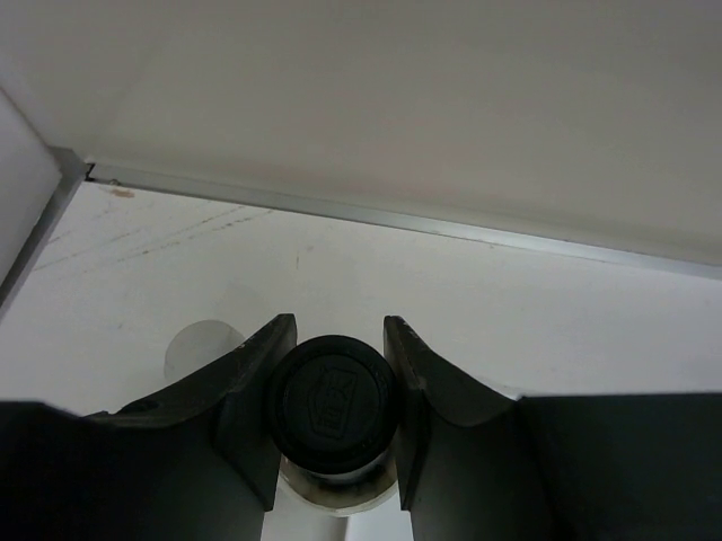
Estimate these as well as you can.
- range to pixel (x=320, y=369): 4.1 in
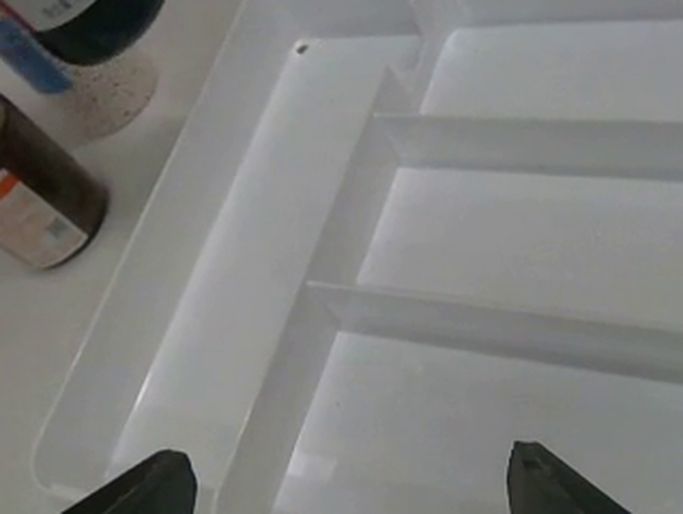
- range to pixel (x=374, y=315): 13.2 in
